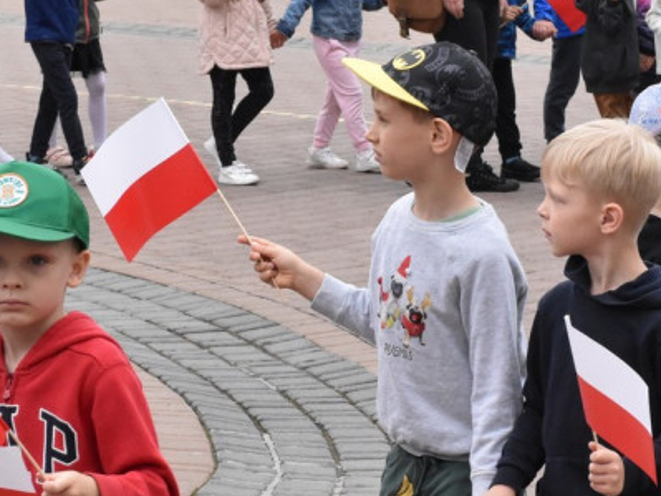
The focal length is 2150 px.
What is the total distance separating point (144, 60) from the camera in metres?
17.1

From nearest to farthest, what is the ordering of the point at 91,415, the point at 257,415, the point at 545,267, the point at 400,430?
the point at 91,415 → the point at 400,430 → the point at 257,415 → the point at 545,267

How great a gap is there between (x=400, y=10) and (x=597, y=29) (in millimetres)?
1308

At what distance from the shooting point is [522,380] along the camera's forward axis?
174 inches

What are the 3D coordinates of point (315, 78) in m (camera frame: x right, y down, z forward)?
(-0.11, -1.29, 16.56)

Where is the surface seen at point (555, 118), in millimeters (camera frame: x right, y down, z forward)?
(1376, -792, 13123)

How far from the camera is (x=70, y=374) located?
12.3 ft

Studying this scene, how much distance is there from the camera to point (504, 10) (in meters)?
12.2

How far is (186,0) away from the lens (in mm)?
20643

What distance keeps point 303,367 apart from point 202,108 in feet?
20.4

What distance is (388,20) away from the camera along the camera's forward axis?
18773mm

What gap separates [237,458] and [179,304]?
237 cm

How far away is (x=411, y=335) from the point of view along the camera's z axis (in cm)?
446

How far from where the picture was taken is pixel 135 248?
4517 millimetres

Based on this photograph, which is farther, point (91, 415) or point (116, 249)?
point (116, 249)

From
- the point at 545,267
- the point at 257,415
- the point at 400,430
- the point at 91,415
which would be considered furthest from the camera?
the point at 545,267

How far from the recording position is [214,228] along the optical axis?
11.6 meters

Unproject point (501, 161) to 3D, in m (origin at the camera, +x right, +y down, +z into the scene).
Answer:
(1.04, -0.53, 13.12)

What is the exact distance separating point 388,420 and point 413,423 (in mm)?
81

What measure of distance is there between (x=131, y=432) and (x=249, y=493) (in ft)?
12.0

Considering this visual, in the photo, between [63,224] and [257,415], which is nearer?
[63,224]

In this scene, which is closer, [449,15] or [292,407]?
[292,407]

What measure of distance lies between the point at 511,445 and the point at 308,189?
8.21m
